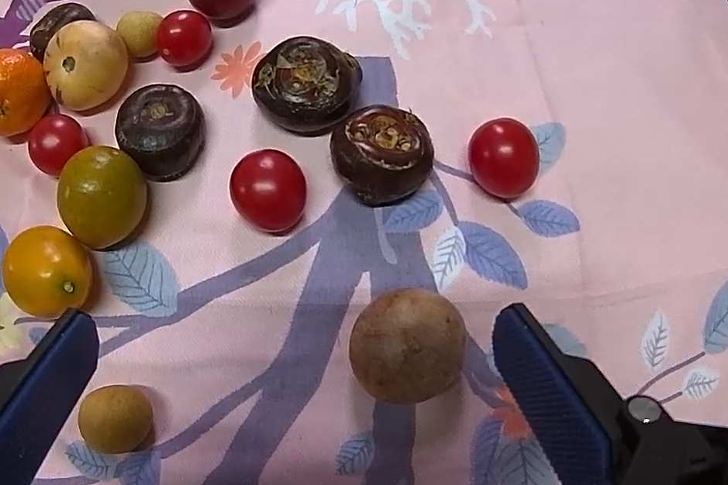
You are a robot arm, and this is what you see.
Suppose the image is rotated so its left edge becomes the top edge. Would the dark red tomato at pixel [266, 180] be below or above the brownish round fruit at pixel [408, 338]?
Above
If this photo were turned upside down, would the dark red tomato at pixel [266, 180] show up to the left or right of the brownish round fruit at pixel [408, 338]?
Right
